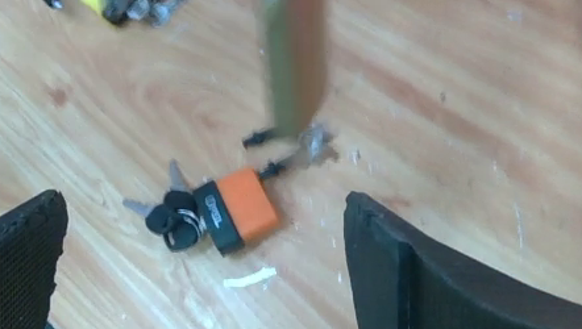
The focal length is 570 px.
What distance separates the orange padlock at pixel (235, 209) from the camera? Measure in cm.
Approximately 34.9cm.
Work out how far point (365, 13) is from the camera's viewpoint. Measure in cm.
I'd say 40.4cm.
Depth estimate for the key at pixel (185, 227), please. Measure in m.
The key at pixel (185, 227) sits about 0.354m away.
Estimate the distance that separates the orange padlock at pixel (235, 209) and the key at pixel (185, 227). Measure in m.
About 0.034m, straight-line.
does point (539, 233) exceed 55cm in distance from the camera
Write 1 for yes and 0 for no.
0
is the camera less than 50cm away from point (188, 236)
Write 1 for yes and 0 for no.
1
